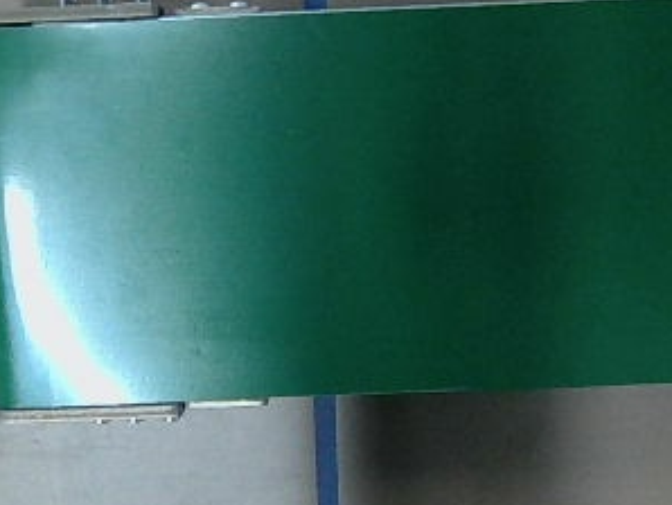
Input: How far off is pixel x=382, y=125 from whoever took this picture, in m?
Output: 0.401 m
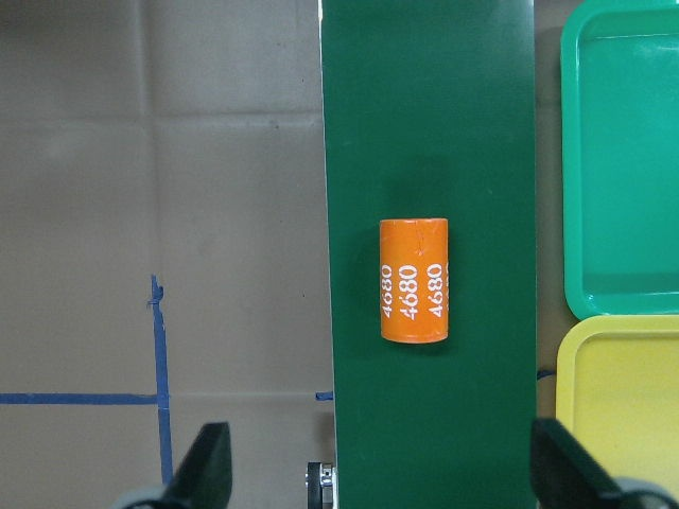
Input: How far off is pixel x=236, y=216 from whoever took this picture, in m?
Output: 0.428 m
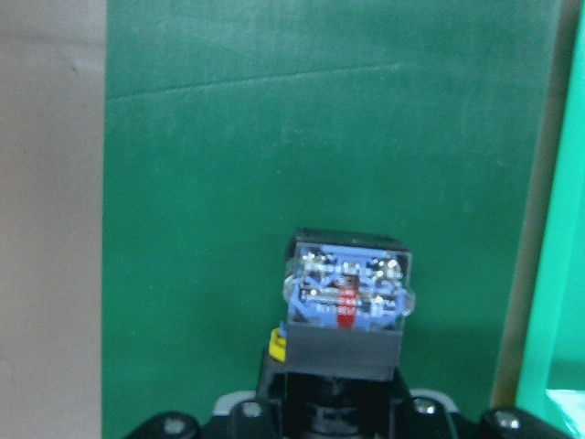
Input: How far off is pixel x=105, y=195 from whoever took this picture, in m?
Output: 0.142 m
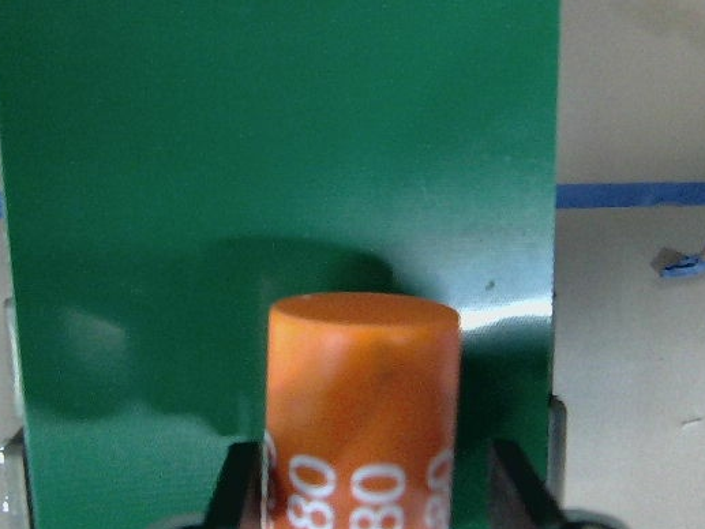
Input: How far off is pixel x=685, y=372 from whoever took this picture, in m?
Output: 0.287 m
